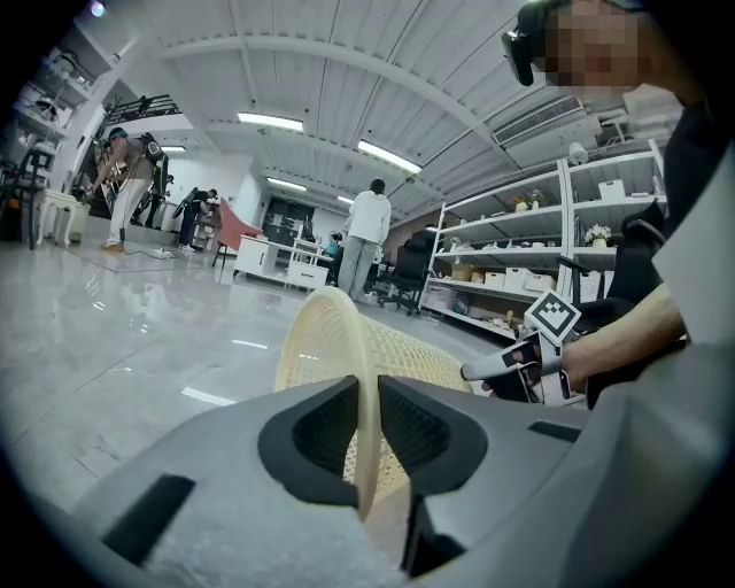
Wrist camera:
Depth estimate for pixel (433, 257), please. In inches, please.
Roughly 111.6 in.
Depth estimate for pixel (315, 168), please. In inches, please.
Roughly 159.2 in.
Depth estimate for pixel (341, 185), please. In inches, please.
Roughly 188.1 in.
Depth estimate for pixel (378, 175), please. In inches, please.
Roughly 151.5 in.
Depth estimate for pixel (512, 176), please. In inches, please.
Roughly 79.5 in.
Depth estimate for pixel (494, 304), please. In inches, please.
Roughly 87.4 in.
